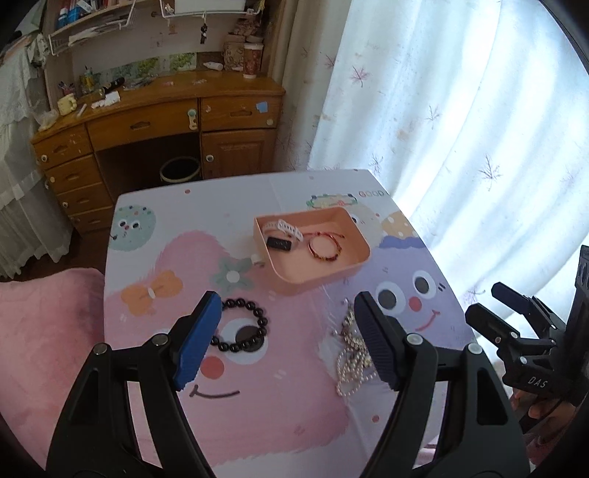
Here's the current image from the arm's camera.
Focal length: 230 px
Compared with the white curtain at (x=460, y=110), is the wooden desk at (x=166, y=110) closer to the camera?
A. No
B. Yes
A
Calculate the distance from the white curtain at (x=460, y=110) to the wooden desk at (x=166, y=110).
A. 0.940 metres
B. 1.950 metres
A
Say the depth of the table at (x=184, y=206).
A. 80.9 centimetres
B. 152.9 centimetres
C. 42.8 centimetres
C
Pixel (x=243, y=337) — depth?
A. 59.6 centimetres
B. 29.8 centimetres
B
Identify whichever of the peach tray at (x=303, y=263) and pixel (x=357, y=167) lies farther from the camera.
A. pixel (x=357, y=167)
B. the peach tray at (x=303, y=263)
A
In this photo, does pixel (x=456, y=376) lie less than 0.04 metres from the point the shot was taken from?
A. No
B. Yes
A
